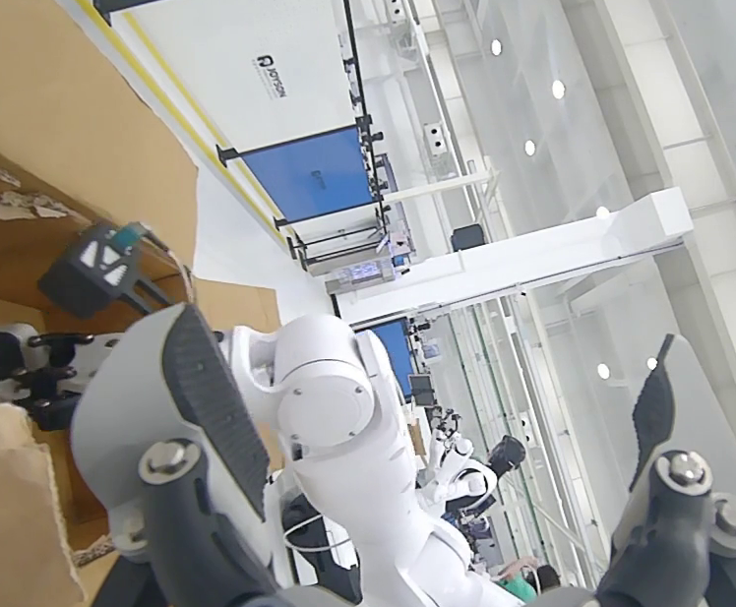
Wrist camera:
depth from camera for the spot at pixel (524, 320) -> It's roughly 7.36 m from the lens.
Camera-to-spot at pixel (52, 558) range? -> Maybe 0.14 m.
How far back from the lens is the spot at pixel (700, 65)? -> It's about 4.51 m away.
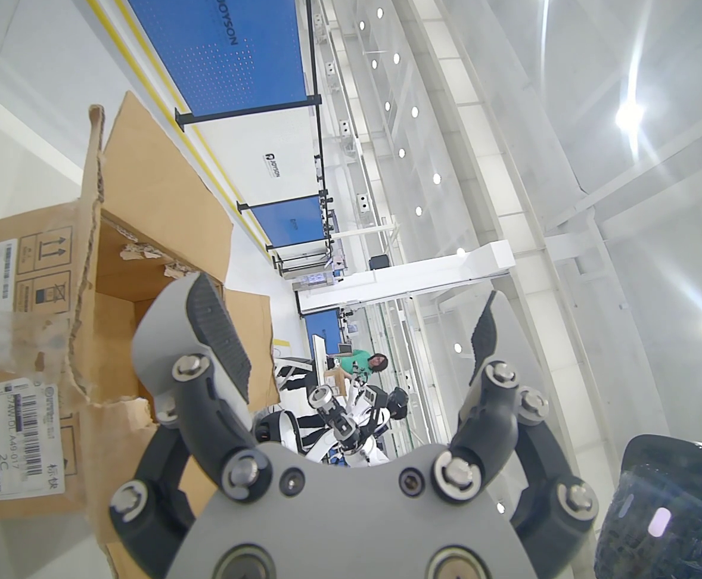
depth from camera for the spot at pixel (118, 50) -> It's roughly 1.50 m from the lens.
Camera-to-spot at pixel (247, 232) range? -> Maybe 3.83 m.
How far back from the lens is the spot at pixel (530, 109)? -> It's about 4.50 m away.
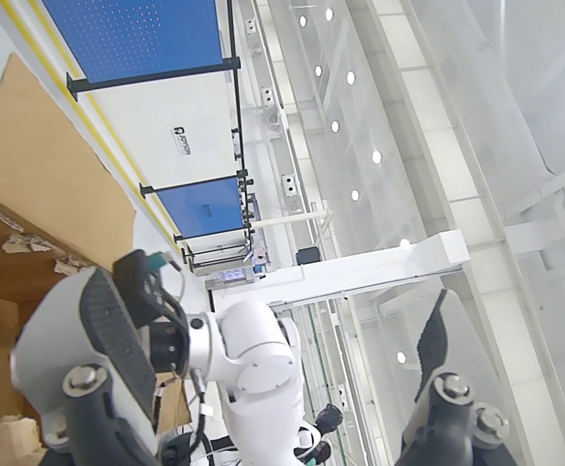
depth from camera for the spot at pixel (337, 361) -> It's roughly 7.17 m from the lens.
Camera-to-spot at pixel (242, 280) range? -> Maybe 6.07 m.
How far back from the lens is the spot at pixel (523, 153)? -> It's about 4.64 m away.
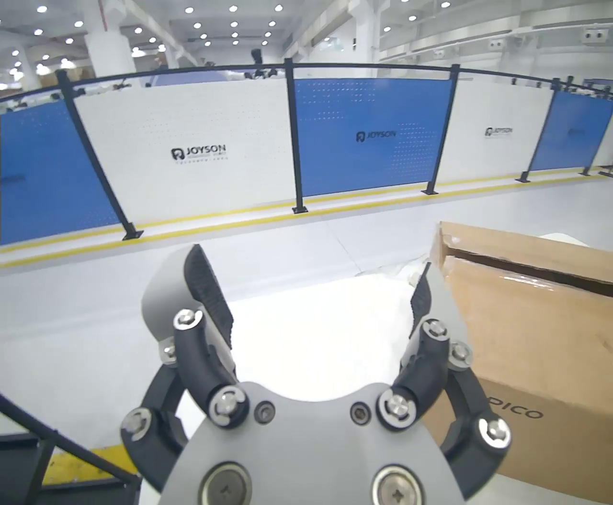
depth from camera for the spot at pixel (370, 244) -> It's roughly 1.69 m from the lens.
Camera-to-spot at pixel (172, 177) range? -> Maybe 1.75 m.
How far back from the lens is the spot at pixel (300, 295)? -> It's about 0.44 m away.
